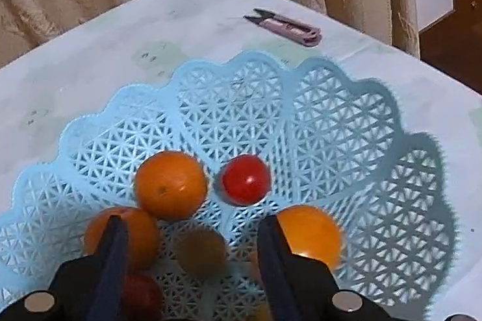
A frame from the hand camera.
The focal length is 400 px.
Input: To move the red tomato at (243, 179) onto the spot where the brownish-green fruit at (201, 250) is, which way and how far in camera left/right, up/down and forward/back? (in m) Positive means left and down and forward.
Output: 0.022, 0.031, -0.022
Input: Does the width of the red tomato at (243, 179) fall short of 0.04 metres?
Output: yep
